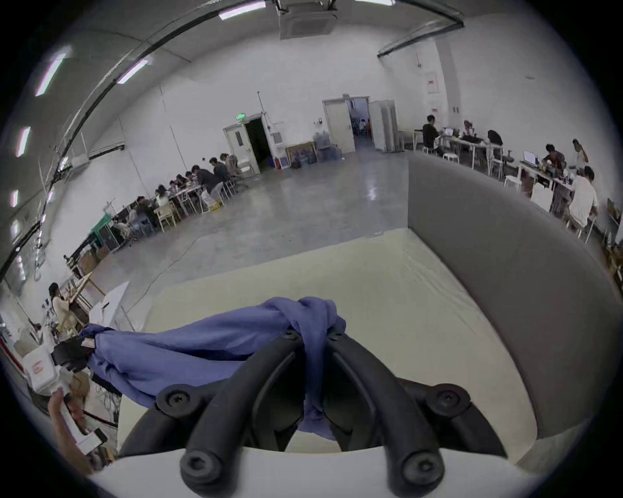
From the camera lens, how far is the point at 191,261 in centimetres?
242.2

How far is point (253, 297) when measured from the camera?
3.111 ft

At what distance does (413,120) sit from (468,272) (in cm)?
798.4

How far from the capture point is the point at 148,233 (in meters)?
4.619

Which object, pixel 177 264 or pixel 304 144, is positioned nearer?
pixel 177 264

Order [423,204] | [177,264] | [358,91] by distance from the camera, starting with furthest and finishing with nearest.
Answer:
[358,91]
[177,264]
[423,204]

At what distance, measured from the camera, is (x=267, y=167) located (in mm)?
6752

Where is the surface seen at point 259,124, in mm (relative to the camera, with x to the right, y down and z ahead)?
(-1866, -4505, 5531)

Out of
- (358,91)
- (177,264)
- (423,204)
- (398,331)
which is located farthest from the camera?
(358,91)

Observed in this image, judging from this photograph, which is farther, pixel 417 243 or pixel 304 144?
pixel 304 144

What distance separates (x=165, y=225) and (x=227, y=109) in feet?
14.467

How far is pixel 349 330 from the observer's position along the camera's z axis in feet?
2.249

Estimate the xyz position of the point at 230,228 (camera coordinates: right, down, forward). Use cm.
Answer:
(-141.4, -36.5, 301.0)

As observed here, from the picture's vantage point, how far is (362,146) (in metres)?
6.714

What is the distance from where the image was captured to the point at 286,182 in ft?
15.033

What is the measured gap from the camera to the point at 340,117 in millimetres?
5500

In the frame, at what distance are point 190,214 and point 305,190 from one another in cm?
349.8

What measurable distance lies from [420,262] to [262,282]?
2.906 ft

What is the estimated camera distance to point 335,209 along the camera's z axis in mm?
2698

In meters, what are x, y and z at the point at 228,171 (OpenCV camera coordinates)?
(-2.250, -2.094, 4.402)

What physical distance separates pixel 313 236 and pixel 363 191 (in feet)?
4.894

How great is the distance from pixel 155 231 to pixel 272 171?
4.554 metres

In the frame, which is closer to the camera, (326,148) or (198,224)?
(198,224)
